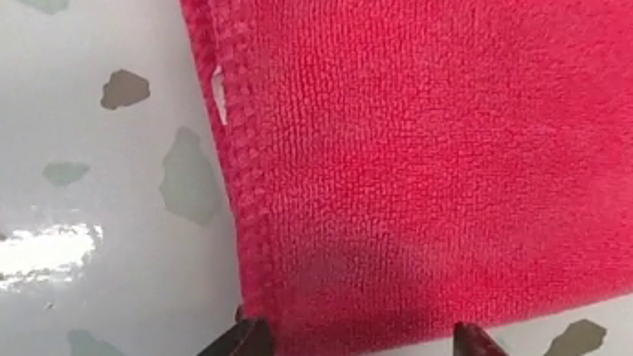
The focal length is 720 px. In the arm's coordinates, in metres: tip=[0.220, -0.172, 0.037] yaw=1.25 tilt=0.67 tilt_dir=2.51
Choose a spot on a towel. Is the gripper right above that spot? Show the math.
Towel: at (553, 39)
Going straight down, the gripper lands at: (348, 317)
Offset right in the image ≈ 0.045 m
Offset up in the image ≈ 0.061 m
Image right, in the arm's axes = (cos(yaw), sin(yaw)) = (cos(1.25), sin(1.25)) = (0.315, 0.949)
Image up, in the arm's axes = (-sin(yaw), cos(yaw)) = (-0.949, 0.315)
Move = offset right × image right + offset up × image up = 0.045 × (0.315, 0.949) + 0.061 × (-0.949, 0.315) = (-0.044, 0.062) m
Target = tip + move = (0.220, -0.172) + (-0.044, 0.062) = (0.176, -0.110) m
Distance to move = √((-0.044)² + 0.062²) = 0.076 m
Lined up (within 0.02 m)? 0.076 ≥ 0.02, so no
